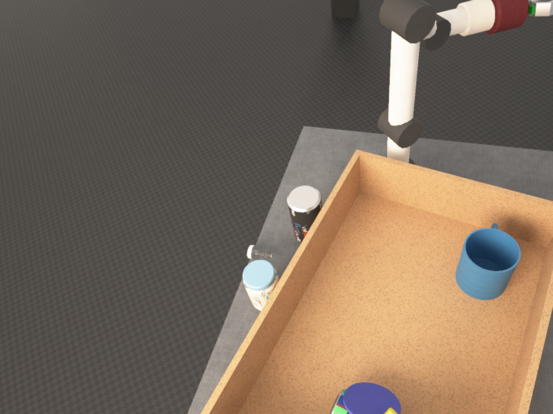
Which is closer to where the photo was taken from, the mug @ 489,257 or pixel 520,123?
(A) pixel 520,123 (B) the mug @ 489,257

B

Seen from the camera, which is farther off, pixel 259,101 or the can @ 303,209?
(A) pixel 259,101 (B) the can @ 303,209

A

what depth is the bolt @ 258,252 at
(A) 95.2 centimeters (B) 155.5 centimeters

A

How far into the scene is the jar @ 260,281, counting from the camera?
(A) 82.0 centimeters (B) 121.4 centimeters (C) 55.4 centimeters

A

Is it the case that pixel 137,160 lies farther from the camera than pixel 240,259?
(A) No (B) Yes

B

